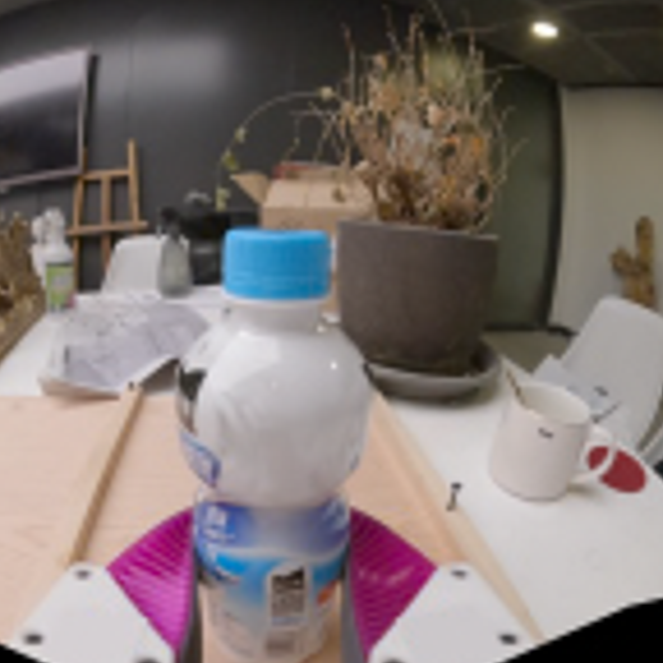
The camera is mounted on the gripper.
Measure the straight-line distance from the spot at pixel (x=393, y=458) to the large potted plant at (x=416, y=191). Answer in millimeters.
Approximately 332 millimeters.
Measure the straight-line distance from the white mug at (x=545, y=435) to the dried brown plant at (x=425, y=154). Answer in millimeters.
Approximately 379 millimeters.
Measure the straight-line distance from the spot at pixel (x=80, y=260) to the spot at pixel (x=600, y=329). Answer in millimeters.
Approximately 2741 millimeters.
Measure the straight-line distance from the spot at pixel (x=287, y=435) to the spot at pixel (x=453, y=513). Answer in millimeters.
Approximately 236 millimeters.
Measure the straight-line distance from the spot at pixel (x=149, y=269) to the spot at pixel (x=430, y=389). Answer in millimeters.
Approximately 1555 millimeters.
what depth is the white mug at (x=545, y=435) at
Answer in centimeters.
Roughly 29.1 centimeters from the viewpoint.
